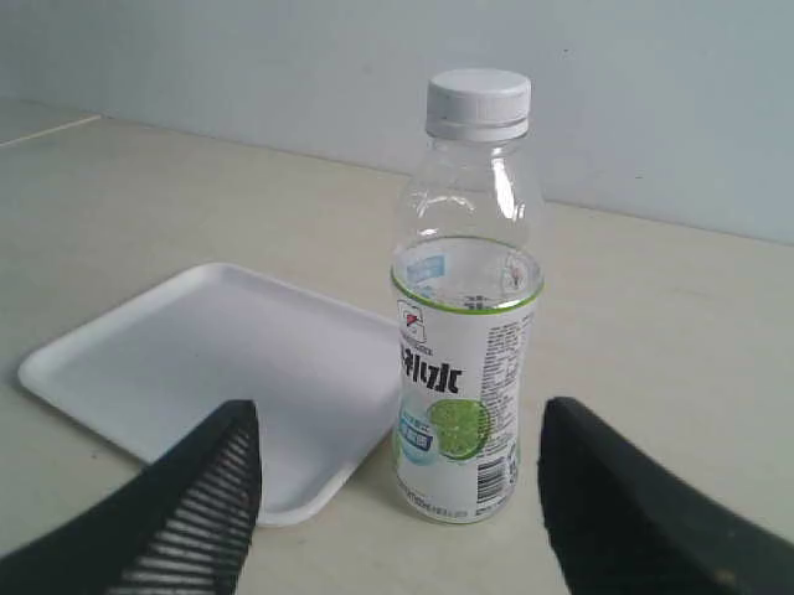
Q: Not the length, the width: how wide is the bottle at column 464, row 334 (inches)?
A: I'd put it at 2.5 inches.
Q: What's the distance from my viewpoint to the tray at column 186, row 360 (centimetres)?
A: The depth is 44.7 centimetres.
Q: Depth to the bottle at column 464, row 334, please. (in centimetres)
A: Estimated at 26.6 centimetres.
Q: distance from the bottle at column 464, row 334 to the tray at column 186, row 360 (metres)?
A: My estimate is 0.259 metres.
